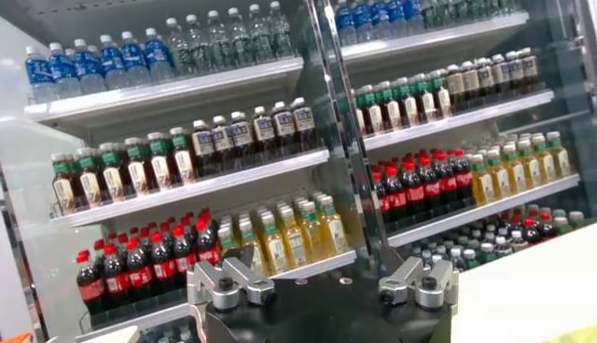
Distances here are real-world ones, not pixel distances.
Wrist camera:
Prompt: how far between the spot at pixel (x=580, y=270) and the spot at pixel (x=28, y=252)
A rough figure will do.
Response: about 49 inches

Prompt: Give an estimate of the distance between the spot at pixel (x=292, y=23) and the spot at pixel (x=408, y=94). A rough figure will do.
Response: about 19 inches

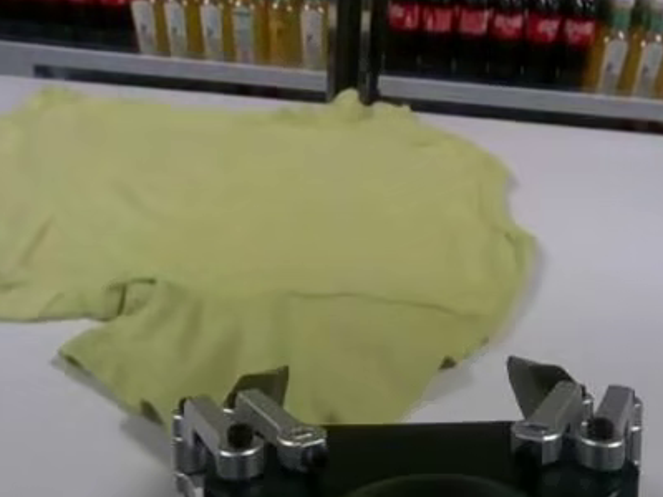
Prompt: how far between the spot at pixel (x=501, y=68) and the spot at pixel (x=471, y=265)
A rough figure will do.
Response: about 35 inches

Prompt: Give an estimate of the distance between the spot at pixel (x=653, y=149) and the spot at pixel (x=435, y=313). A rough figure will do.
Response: about 18 inches

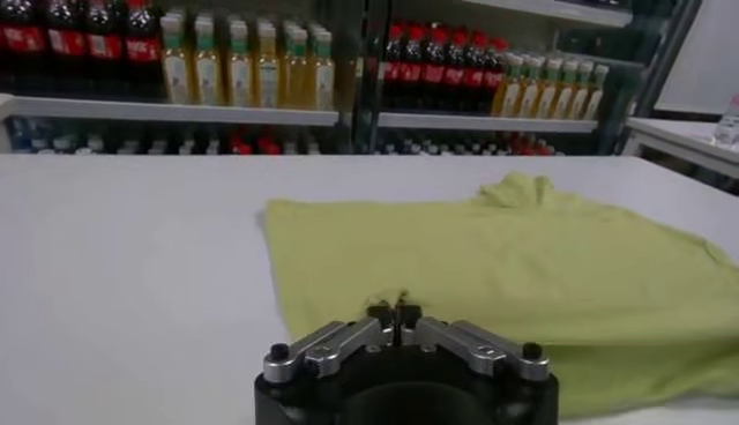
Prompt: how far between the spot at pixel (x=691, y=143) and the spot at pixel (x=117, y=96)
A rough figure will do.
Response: about 60 inches

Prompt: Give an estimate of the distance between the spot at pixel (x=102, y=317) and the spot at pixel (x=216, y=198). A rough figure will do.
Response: about 7 inches

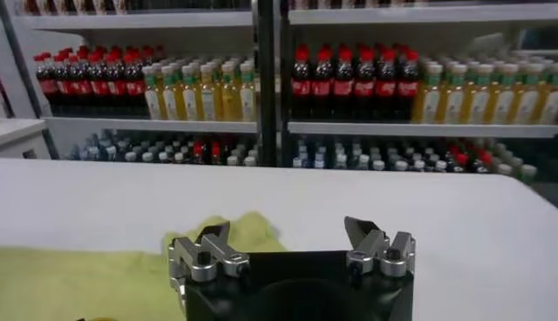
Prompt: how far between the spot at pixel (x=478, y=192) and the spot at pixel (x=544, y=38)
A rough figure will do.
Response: about 40 inches

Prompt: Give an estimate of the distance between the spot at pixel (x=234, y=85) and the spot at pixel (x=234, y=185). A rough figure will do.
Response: about 25 inches

